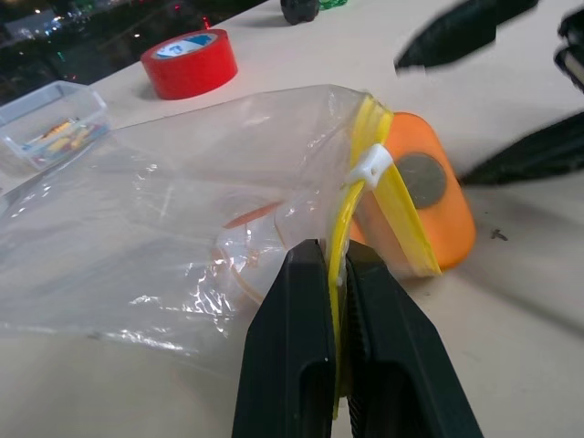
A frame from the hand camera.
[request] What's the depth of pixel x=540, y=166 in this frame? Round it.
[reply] 6 in
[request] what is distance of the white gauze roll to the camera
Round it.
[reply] No white gauze roll in view, so I can't say.
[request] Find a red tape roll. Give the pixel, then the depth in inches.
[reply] x=190, y=62, 16 in
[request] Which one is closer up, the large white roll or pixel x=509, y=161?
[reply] I can't find the large white roll in this picture.
